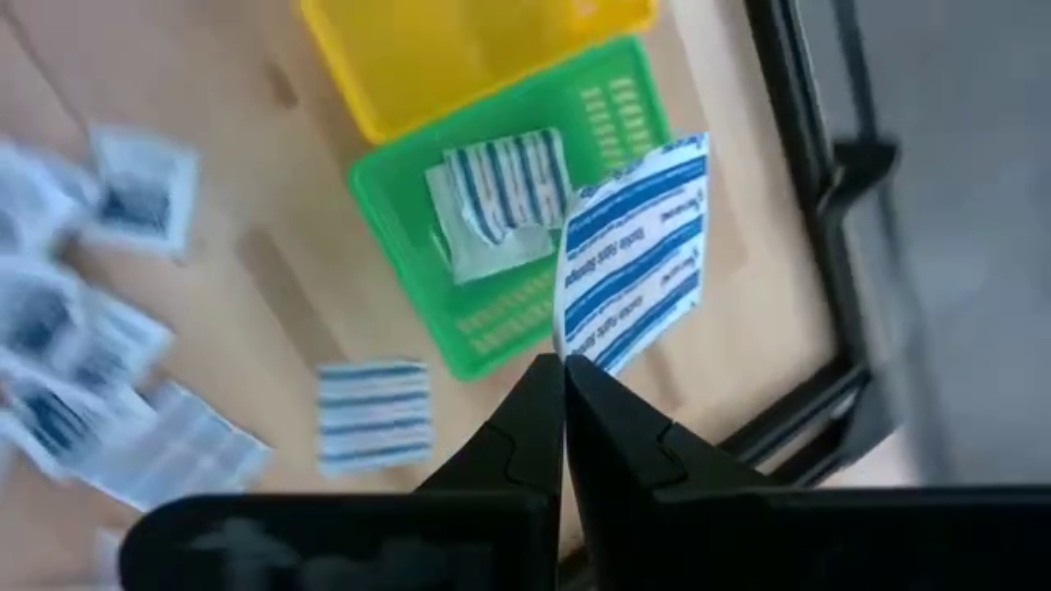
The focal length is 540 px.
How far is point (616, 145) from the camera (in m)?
0.30
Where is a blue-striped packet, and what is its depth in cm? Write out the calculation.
Pixel: (373, 394)
Edges: (319, 421), (431, 410)
Size in the image = √((431 − 319)² + (421 − 410)²) = 113 px
Physical size ≈ 6.1 cm
Distance from the camera = focal length × physical size / size in the image = 540 × 6.1 / 113 = 29.2 cm
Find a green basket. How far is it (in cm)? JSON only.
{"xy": [588, 97], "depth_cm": 29.4}
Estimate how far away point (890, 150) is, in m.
0.36
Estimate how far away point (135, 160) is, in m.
0.24
